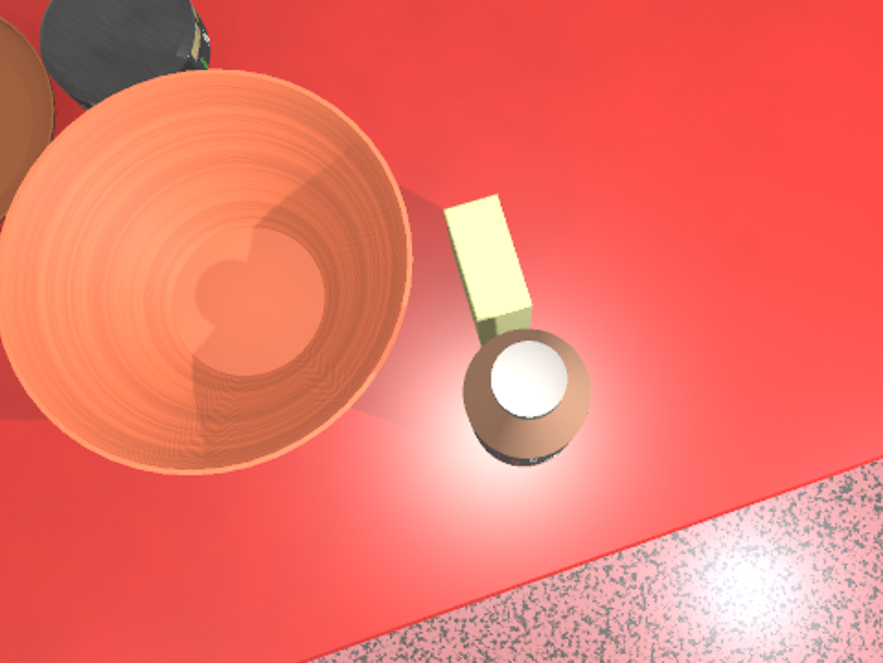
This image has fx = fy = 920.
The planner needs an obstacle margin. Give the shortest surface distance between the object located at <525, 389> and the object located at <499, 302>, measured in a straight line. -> roughly 1.2 cm
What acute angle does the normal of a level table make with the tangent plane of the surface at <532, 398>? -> roughly 90 degrees
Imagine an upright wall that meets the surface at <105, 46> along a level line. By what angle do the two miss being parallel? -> roughly 90 degrees
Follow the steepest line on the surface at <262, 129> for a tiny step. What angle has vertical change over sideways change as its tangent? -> roughly 55 degrees
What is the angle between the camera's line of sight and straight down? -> roughly 12 degrees
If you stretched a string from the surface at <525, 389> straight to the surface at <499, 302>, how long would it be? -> roughly 7.6 cm
